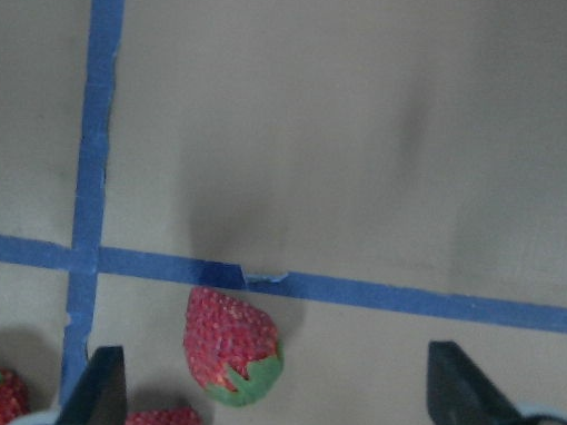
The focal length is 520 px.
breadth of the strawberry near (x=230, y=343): 3.2 centimeters
